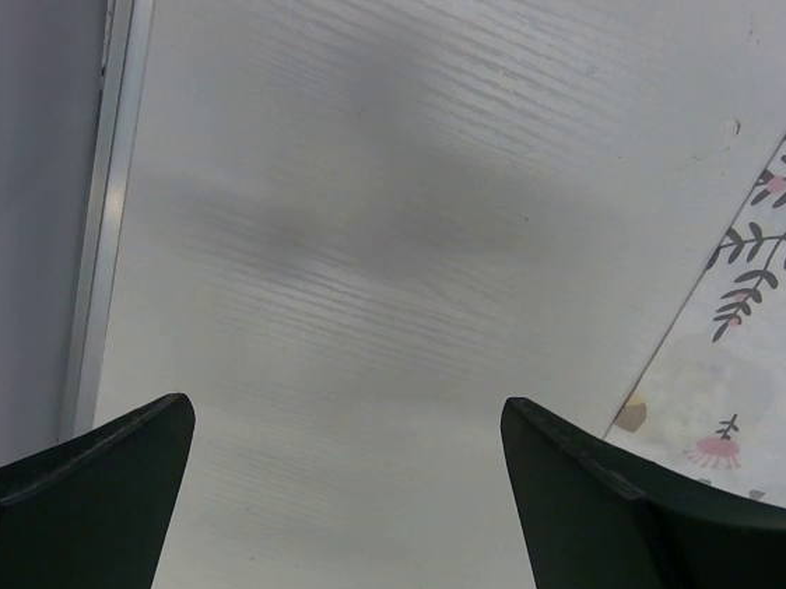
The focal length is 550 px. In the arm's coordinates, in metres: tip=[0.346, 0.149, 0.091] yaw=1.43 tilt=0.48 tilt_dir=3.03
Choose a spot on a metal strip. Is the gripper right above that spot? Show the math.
Metal strip: at (130, 21)
Where the gripper would land: (356, 314)
Gap right in the picture ≈ -0.075 m
Gap up in the picture ≈ 0.101 m
Picture right, in the arm's axes = (cos(yaw), sin(yaw)) = (cos(1.43), sin(1.43)) = (0.140, 0.990)
Picture up, in the arm's axes = (-sin(yaw), cos(yaw)) = (-0.990, 0.140)
Move = gap right × picture right + gap up × picture up = -0.075 × (0.140, 0.990) + 0.101 × (-0.990, 0.140) = (-0.110, -0.060) m
Goal = tip + move = (0.346, 0.149) + (-0.110, -0.060) = (0.236, 0.089) m
Length of the move = √((-0.110)² + (-0.060)²) = 0.125 m
Lined up (within 0.02 m)? 0.125 ≥ 0.02, so no
